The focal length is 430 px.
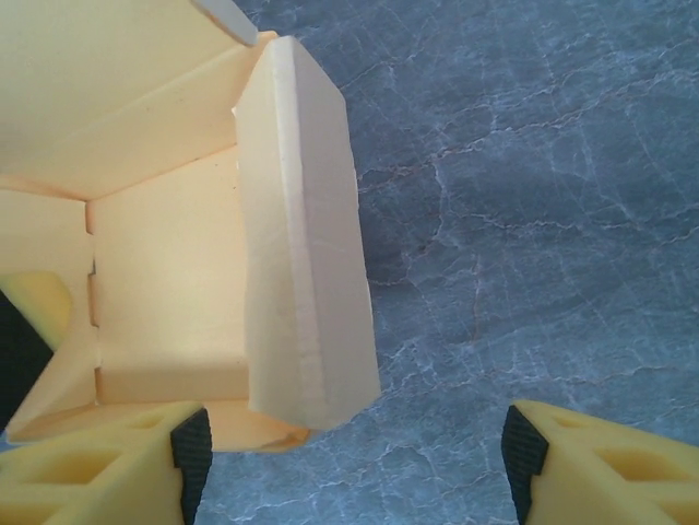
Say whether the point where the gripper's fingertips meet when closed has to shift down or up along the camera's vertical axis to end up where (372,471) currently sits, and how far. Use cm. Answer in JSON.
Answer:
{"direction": "down", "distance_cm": 6.3}

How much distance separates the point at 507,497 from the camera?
18.2cm

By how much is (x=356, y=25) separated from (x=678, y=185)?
0.603 feet

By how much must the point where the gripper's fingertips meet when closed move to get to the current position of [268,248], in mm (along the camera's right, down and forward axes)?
(-23, -38, 21)

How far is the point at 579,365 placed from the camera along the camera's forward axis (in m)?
0.185

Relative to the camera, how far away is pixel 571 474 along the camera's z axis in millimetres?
65

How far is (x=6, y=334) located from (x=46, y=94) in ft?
0.285

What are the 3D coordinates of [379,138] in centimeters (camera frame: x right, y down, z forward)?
(1.4, -6.4, 22.7)

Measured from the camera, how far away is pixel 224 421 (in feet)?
0.477

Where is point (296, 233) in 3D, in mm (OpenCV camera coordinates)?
(-14, -6, 105)

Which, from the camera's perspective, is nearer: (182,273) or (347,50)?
(182,273)

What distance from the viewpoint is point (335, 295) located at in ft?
0.370

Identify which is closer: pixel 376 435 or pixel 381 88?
pixel 376 435

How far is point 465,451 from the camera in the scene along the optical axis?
7.45 inches

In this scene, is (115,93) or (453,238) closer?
(115,93)

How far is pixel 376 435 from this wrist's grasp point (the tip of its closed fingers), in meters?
0.116

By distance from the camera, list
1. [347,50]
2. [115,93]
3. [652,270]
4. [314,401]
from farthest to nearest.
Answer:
[347,50]
[652,270]
[115,93]
[314,401]

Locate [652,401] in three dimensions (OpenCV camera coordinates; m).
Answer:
(0.125, 0.060, 0.176)

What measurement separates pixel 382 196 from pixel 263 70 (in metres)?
0.112

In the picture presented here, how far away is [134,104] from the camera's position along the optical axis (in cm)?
13.9

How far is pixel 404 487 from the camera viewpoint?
192 millimetres

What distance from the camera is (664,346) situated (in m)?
0.179

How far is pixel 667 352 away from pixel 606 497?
0.157 meters

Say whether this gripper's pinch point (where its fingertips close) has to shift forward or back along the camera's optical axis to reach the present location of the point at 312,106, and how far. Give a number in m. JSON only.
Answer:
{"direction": "forward", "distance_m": 0.026}

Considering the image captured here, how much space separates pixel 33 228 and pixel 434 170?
0.183m

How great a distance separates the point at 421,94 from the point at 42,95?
0.548 feet

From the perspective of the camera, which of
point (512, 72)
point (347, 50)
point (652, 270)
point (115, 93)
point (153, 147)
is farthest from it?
point (347, 50)
